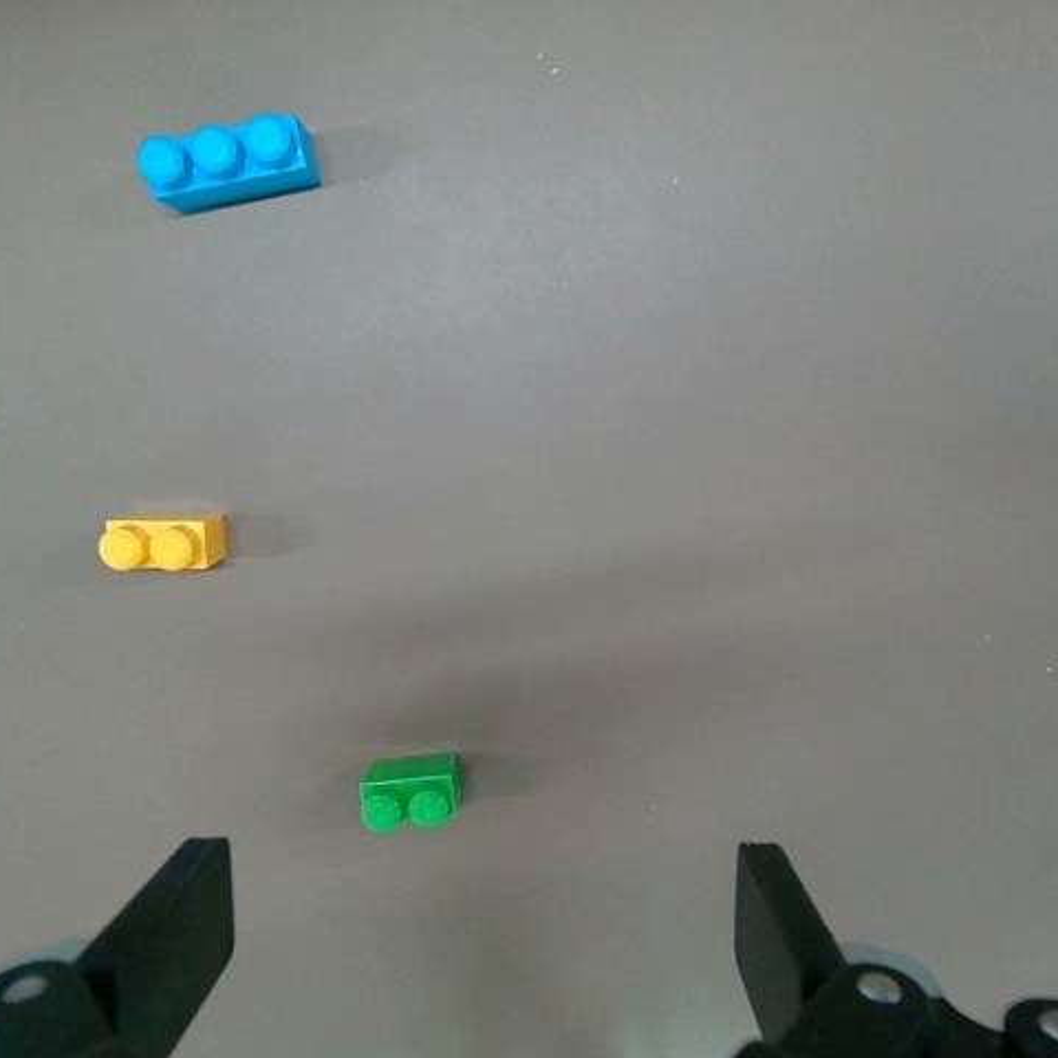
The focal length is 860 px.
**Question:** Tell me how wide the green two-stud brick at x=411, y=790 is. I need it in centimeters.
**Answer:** It measures about 6.7 centimeters.

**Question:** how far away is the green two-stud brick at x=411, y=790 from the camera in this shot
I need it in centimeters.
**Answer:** 56.9 centimeters from the camera.

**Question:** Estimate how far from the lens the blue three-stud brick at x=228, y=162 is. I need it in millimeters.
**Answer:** Roughly 495 millimeters.

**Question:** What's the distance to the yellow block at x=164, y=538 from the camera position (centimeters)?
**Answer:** Depth: 52.8 centimeters.

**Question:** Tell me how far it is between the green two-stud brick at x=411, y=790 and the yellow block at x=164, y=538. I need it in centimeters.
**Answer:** Around 22.7 centimeters.

